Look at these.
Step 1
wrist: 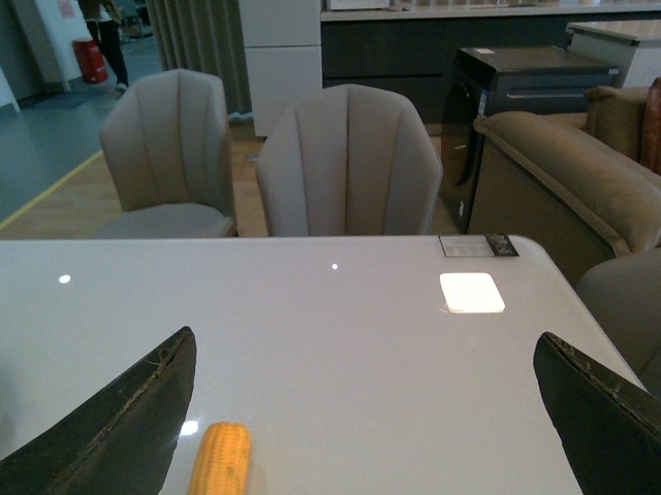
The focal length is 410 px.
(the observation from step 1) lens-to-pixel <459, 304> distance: 66.5 cm
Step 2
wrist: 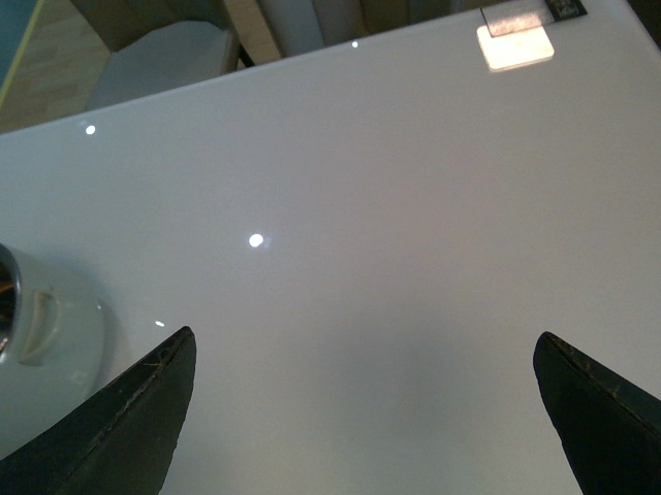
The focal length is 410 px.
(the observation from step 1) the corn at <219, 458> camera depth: 38.3 cm
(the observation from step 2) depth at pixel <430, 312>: 45.3 cm
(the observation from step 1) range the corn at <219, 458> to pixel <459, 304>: 43.4 cm
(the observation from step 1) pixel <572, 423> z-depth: 8.6 cm
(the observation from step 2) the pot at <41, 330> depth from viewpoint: 41.4 cm
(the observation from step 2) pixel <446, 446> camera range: 38.8 cm
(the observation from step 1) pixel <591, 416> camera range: 8.1 cm
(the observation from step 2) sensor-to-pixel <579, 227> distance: 46.7 cm
